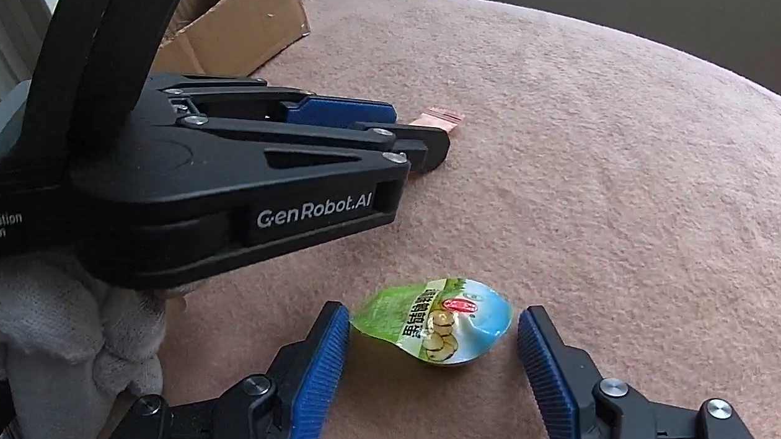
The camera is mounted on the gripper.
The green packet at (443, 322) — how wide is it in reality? 2.4 cm
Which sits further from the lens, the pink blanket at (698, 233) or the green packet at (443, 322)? the pink blanket
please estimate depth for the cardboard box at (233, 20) 20.5 cm
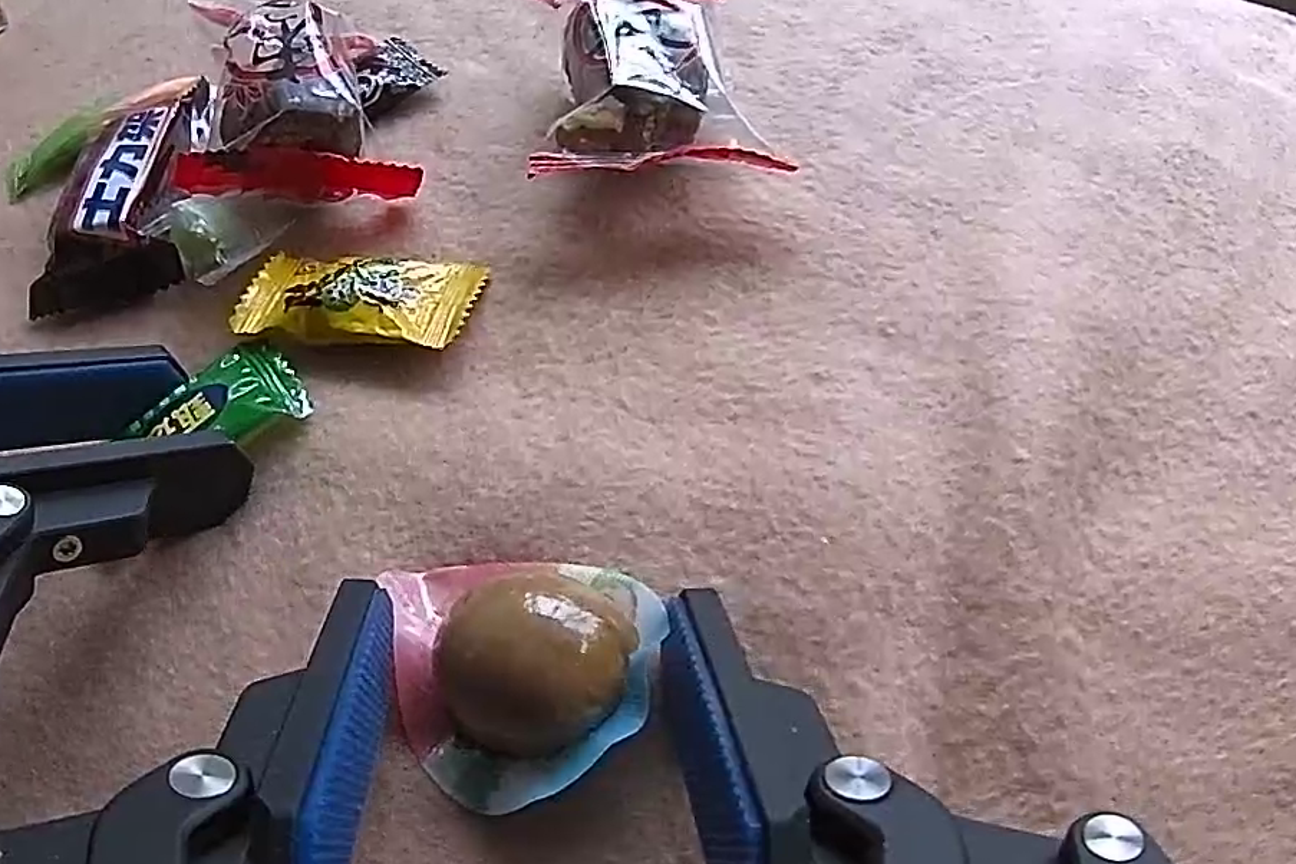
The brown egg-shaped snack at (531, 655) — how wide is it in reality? 2.5 cm
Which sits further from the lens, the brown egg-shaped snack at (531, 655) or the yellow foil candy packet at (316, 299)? the yellow foil candy packet
